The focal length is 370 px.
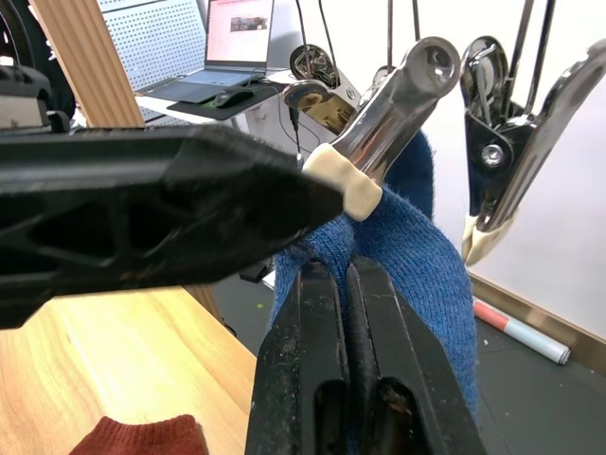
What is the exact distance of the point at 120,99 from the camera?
1.226 ft

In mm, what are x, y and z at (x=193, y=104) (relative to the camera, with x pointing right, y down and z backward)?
(-319, -349, -1054)

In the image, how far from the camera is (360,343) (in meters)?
0.07

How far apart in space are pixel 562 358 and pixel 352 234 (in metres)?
1.03

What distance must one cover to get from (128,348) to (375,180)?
0.29 meters

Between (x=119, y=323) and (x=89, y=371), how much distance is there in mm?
48

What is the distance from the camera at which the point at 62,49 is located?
0.33m

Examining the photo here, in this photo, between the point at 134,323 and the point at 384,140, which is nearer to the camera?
the point at 384,140

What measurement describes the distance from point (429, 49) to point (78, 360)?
35.2cm

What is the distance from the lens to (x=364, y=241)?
0.361 feet

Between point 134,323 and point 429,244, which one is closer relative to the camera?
point 429,244

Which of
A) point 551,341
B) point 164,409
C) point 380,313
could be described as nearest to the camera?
point 380,313

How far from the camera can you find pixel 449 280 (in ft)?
0.34

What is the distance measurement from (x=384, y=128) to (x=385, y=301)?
45mm

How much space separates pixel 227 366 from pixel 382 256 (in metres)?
0.22

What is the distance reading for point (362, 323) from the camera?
2.69 inches

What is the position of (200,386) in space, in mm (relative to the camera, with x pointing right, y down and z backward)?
(-78, 120, -273)

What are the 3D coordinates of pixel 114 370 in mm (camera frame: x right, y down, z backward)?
(-155, 118, -296)

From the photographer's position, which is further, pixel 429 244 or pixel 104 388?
pixel 104 388

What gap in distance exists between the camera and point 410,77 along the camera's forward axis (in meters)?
0.09

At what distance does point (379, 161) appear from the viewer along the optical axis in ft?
0.33

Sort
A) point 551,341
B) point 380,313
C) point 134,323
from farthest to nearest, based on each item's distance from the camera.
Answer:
point 551,341 > point 134,323 > point 380,313

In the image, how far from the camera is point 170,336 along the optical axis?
31.6 cm
